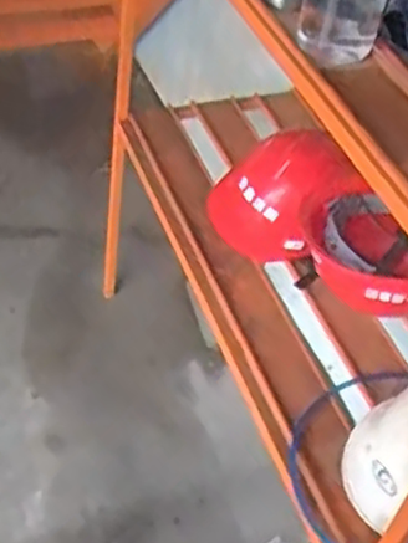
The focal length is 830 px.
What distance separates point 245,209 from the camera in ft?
4.476

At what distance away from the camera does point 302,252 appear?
1354 mm

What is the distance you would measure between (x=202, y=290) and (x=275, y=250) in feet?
0.518

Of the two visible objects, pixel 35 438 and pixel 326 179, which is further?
pixel 35 438

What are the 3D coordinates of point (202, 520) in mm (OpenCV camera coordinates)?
(-5, 482, 1623)

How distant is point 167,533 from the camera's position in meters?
1.560

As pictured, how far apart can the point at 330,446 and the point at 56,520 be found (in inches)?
26.05

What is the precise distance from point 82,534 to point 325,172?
30.52 inches

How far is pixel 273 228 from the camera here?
135.7cm

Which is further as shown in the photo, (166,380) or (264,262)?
(166,380)

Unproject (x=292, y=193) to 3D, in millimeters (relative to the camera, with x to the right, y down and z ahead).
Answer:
(141, -125, 1341)

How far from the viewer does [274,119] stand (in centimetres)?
173.2

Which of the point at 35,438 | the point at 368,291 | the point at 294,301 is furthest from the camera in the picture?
the point at 35,438

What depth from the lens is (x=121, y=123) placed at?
5.203 ft

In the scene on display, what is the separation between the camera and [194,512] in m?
1.627

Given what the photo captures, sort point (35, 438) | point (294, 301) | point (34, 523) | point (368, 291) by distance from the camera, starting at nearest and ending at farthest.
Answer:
point (368, 291), point (294, 301), point (34, 523), point (35, 438)

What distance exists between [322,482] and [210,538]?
0.564 meters

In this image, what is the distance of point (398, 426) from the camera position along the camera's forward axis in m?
1.064

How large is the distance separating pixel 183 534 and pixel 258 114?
2.776 feet

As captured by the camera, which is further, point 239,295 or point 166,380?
point 166,380

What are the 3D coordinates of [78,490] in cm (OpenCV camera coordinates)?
(-23.5, 41.1, 155.8)

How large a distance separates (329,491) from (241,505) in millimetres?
591

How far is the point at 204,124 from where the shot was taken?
1657 mm
